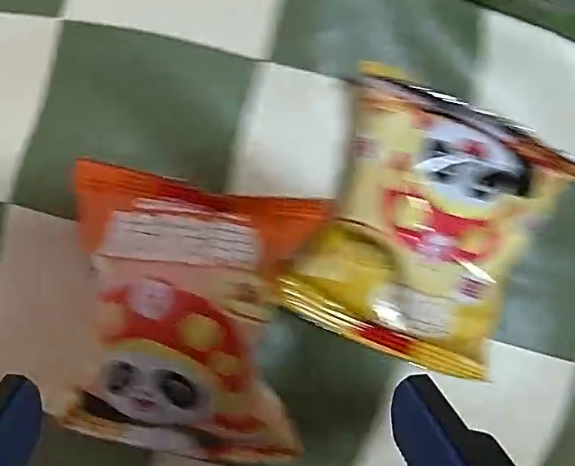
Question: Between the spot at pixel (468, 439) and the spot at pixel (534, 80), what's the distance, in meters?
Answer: 0.137 meters.

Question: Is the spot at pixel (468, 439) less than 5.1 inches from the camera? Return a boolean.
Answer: True

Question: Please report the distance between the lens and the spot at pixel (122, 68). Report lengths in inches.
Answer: 6.4 inches.

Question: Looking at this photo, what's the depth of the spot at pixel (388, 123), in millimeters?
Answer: 163 millimeters.

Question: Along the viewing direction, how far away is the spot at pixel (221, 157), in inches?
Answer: 6.4 inches.

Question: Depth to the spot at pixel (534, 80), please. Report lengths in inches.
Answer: 6.7 inches.

